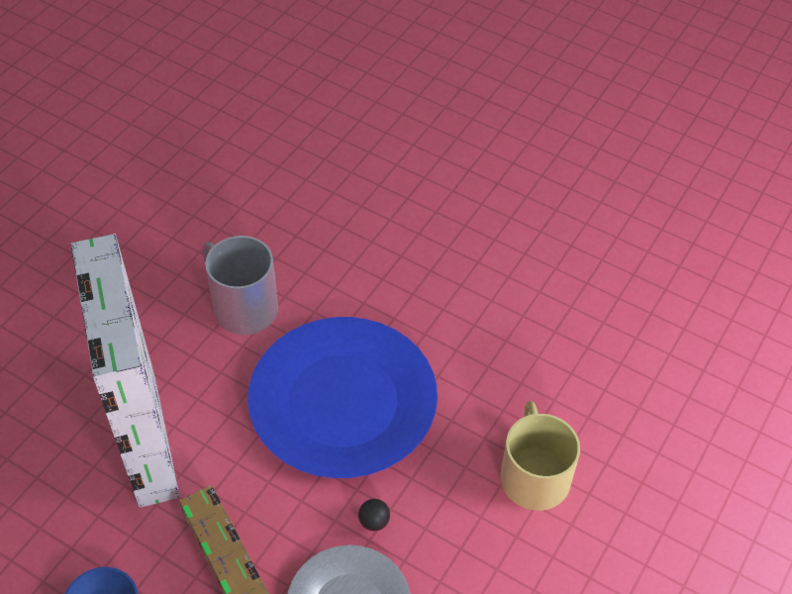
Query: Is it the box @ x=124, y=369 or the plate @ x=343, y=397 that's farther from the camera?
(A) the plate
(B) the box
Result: (A)
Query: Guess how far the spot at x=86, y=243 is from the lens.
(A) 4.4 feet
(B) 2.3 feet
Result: (A)
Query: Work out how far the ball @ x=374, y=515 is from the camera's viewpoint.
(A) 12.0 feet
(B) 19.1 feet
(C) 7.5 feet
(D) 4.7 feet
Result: (D)
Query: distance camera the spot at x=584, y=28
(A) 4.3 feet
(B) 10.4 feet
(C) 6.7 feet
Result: (C)
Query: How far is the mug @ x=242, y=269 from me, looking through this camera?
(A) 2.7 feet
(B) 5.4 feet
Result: (B)
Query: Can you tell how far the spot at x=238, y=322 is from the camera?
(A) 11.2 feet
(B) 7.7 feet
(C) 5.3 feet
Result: (C)
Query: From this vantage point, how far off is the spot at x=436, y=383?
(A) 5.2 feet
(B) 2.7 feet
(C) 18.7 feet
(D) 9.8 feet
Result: (A)
